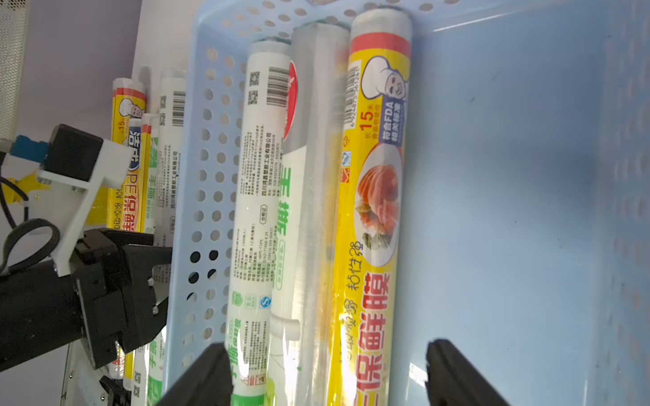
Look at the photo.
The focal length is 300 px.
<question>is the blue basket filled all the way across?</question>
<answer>no, the right side of it is empty.</answer>
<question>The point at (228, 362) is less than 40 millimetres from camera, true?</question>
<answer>no</answer>
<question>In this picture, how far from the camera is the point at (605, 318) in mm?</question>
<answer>135</answer>
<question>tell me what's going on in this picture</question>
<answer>a light blue plastic basket with holes in its sides has a few long packaged rolls lined up on its left side. more rolls are outside the basket on the left, next to a black and white robotic-looking device. dark, blurry gripper tips show at the bottom edge.</answer>
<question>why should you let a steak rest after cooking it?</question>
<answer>resting helps it keep more of its juices when you cut it.</answer>
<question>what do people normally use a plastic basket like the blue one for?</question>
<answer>storing and carrying things</answer>
